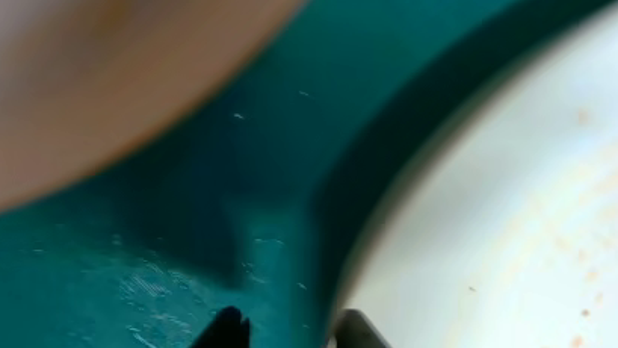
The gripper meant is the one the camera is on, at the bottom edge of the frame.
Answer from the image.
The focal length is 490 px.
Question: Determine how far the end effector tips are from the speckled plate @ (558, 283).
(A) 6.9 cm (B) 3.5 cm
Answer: A

